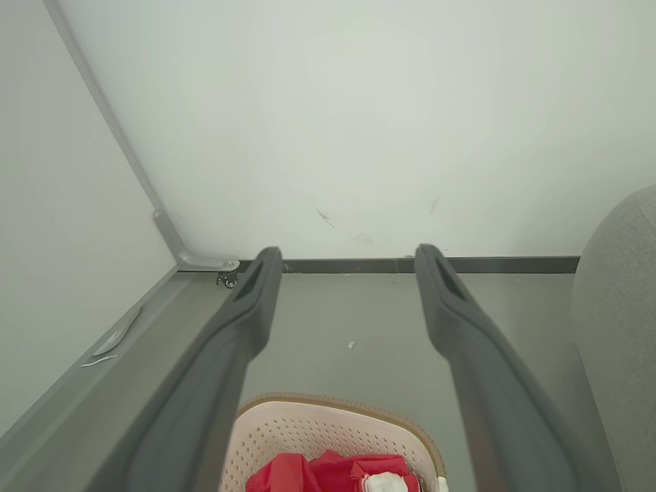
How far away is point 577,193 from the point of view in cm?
61.8

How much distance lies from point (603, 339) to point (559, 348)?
0.829ft

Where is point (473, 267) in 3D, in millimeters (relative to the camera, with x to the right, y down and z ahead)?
(338, 49, 780)

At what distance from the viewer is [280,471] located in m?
0.437

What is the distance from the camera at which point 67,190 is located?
728 millimetres

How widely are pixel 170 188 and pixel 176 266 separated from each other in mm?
233

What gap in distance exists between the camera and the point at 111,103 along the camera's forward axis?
80.6 centimetres

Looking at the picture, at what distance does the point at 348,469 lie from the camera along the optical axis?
18.05 inches

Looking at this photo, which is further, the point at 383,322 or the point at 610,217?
the point at 383,322

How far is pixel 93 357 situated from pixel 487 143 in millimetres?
977

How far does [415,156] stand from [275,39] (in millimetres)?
344

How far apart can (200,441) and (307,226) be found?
79.9 cm

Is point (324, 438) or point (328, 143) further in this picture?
point (328, 143)

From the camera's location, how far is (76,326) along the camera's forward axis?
2.433 feet

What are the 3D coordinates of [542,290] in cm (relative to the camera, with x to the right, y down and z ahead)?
(45.5, 9.4, 70.8)

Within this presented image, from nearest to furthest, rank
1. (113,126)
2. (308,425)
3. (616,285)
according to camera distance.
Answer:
(616,285) → (308,425) → (113,126)

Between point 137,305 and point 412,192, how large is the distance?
74.6 cm

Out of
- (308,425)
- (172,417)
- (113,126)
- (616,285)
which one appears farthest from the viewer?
(113,126)

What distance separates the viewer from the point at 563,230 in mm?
667

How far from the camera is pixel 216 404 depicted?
0.065m

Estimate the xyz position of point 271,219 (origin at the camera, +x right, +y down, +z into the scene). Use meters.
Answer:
(-0.142, -0.071, 0.873)

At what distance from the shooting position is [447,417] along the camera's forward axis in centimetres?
54.5
